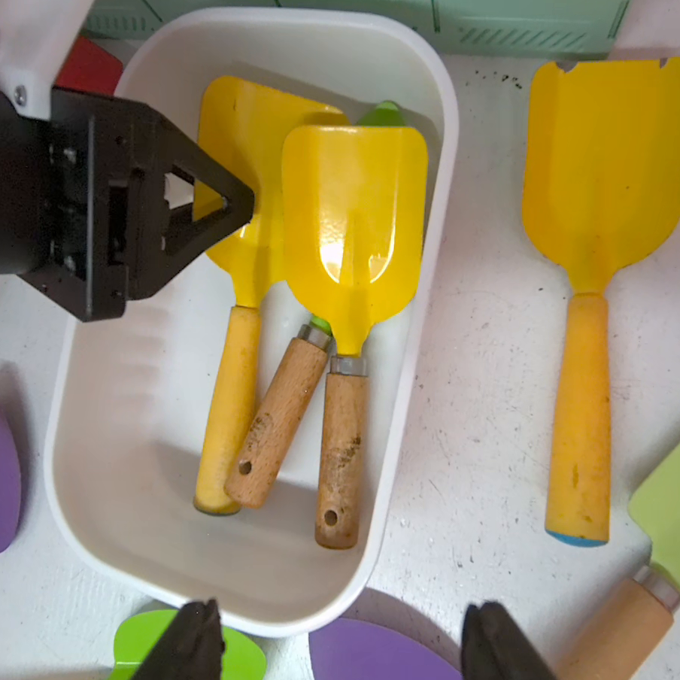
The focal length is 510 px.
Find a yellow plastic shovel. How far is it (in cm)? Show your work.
Position in the image: (614, 112)
Edges: (560, 538), (620, 61)
Apparent size = √((620 - 560)² + (538 - 61)²) = 481 px
Real size ≈ 20.6 cm
Distance = focal length × real size / apparent size = 510 × 20.6 / 481 = 21.8 cm
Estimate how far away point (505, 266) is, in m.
0.26
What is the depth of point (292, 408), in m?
0.26
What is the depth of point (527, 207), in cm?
25.2
